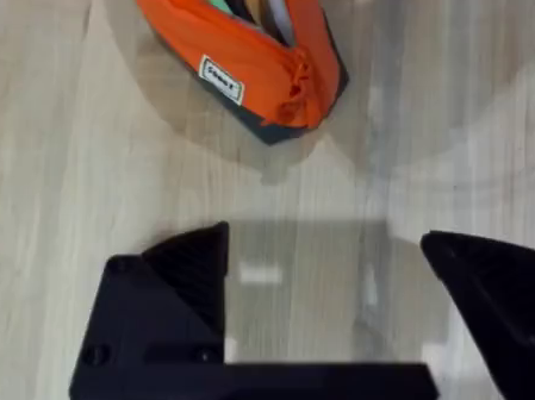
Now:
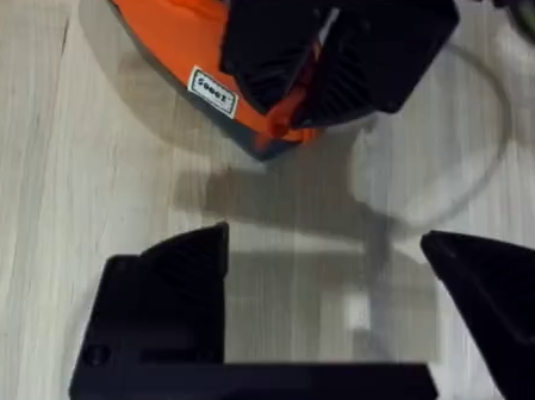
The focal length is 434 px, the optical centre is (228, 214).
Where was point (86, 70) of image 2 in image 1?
[105, 53]
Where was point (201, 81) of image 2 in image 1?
[211, 69]
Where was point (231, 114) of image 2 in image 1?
[239, 101]
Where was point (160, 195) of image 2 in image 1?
[172, 175]
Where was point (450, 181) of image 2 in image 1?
[455, 167]
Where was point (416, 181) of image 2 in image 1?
[420, 167]
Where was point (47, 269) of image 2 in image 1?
[67, 240]
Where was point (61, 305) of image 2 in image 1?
[80, 273]
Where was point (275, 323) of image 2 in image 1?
[276, 298]
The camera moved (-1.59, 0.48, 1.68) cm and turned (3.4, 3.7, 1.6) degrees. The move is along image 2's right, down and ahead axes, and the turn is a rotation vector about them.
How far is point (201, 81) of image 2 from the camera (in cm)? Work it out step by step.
Match in image 1: (211, 69)
Lens distortion: small
Corrected for the turn = (211, 69) rotated by (-3.4, -3.7, -1.6) degrees = (180, 97)
Shift in x = 180 - 201 = -21 px
Pixels from centre = 180 - 228 = -48 px
Depth = (focal length × move right - pixels from centre × move ahead) / shift = (434 × (-1.59) - (-48) × 1.68) / (-21) = (-690.06 - (-80.64)) / (-21) = -609.42 / (-21) = 29.0 cm
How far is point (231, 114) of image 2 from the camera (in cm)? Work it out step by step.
Match in image 1: (239, 101)
Lens distortion: small
Corrected for the turn = (239, 101) rotated by (-3.4, -3.7, -1.6) degrees = (208, 128)
Shift in x = 208 - 231 = -23 px
Pixels from centre = 208 - 228 = -20 px
Depth = (focal length × move right - pixels from centre × move ahead) / shift = (434 × (-1.59) - (-20) × 1.68) / (-23) = (-690.06 - (-33.6)) / (-23) = -656.46 / (-23) = 28.5 cm
